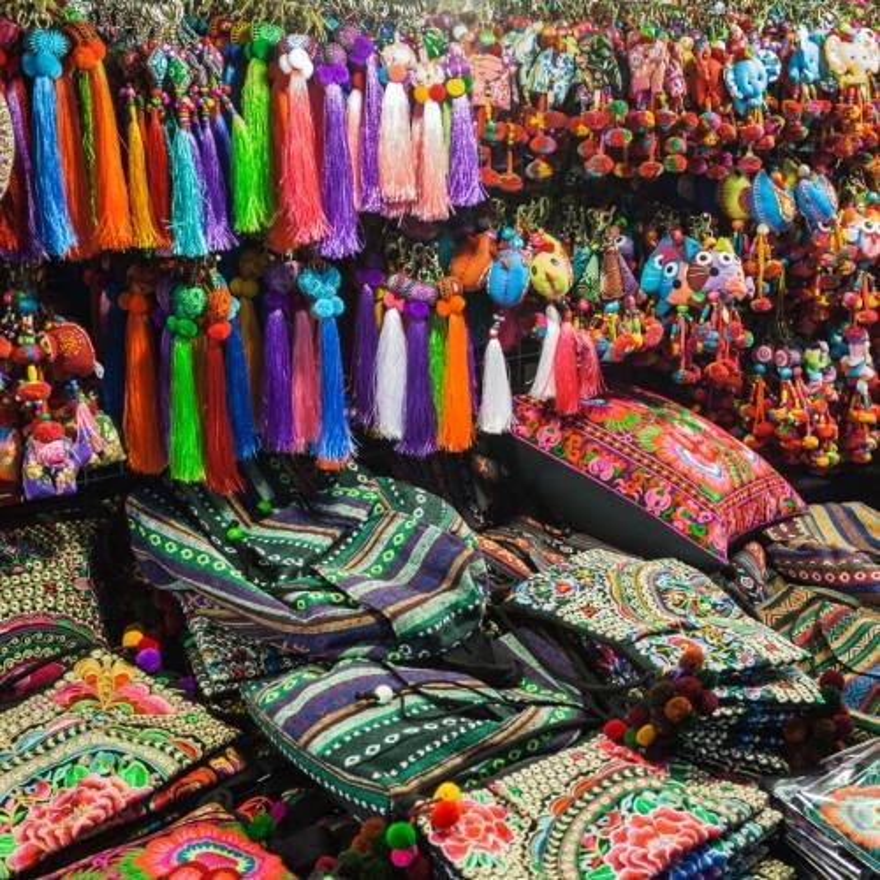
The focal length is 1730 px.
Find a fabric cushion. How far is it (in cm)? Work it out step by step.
Position in the image: (652, 476)
Edge pixels: (514, 433), (792, 514)
Size in the image = √((792 - 514)² + (514 - 433)²) = 290 px
Real size ≈ 31.6 cm
Depth = focal length × real size / size in the image = 1730 × 31.6 / 290 = 188.5 cm
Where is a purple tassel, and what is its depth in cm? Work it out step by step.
Position in the image: (337, 171)
Edge pixels: (331, 66), (340, 257)
Size in the image = √((340 - 331)² + (257 - 66)²) = 191 px
Real size ≈ 18.0 cm
Depth = focal length × real size / size in the image = 1730 × 18.0 / 191 = 163.0 cm
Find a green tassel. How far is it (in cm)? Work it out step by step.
Position in the image: (259, 141)
Edge pixels: (256, 58), (263, 227)
Size in the image = √((263 - 256)² + (227 - 58)²) = 169 px
Real size ≈ 15.5 cm
Depth = focal length × real size / size in the image = 1730 × 15.5 / 169 = 158.7 cm
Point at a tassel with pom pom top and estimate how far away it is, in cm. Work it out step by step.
Position in the image: (48, 139)
Edge pixels: (41, 29), (55, 256)
Size in the image = √((55 - 41)² + (256 - 29)²) = 227 px
Real size ≈ 19.3 cm
Depth = focal length × real size / size in the image = 1730 × 19.3 / 227 = 147.1 cm
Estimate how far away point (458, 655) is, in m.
1.572
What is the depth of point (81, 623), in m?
1.621
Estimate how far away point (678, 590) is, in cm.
167.4
